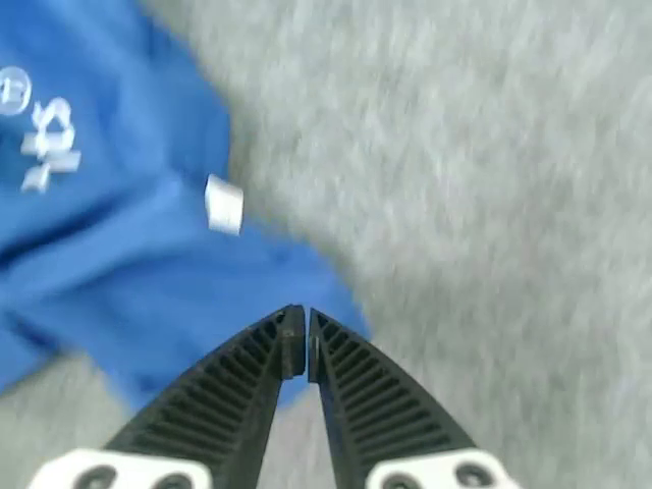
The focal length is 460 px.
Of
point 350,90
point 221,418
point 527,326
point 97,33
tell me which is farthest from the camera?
point 527,326

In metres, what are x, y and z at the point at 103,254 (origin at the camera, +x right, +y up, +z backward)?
(-0.079, -0.003, -0.157)

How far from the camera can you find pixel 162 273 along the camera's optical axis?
17.1 cm

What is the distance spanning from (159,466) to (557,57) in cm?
20.1

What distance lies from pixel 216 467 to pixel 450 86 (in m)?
0.162

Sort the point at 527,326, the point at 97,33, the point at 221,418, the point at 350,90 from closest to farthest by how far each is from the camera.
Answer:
1. the point at 221,418
2. the point at 97,33
3. the point at 350,90
4. the point at 527,326

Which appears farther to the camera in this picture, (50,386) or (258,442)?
(50,386)

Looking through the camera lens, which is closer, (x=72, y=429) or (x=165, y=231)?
(x=165, y=231)

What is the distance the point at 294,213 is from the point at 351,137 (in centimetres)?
3.8

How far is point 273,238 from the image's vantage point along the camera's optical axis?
18.1 centimetres

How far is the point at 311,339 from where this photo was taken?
123 mm

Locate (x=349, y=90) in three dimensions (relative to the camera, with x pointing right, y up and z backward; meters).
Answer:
(0.005, 0.061, -0.180)

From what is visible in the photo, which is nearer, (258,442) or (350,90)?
(258,442)

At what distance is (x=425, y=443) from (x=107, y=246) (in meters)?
0.124

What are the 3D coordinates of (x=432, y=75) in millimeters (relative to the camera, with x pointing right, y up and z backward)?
(38, 68, -184)

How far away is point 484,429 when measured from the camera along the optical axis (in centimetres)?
21.4

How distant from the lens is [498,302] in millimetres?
205

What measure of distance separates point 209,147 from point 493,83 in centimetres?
11.6

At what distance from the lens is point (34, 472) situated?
0.187m

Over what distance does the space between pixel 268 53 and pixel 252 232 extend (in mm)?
68

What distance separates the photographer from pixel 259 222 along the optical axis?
0.184m

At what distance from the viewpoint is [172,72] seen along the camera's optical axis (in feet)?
0.523

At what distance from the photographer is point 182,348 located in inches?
7.06
